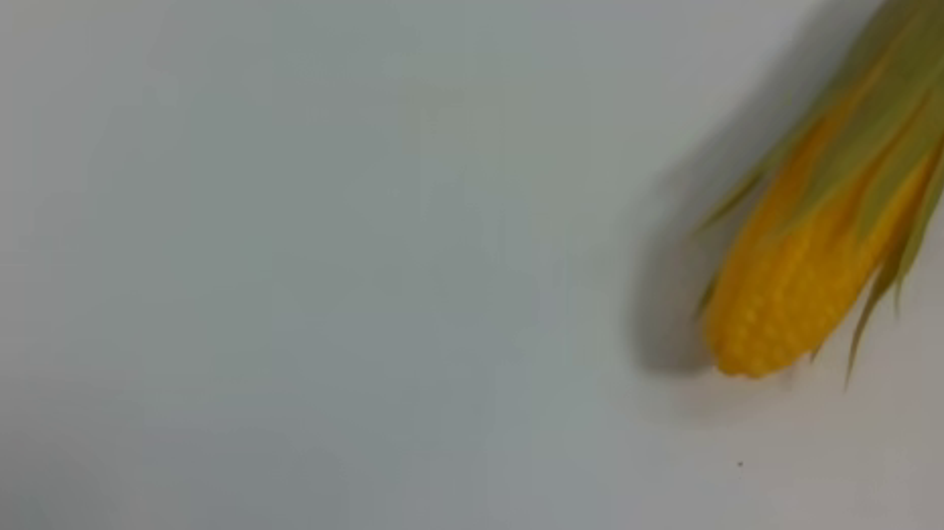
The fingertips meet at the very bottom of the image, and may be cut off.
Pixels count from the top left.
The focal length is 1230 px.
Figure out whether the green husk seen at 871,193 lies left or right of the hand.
Pretty sure it's right.

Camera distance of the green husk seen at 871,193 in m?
Roughly 0.377 meters from the viewpoint.

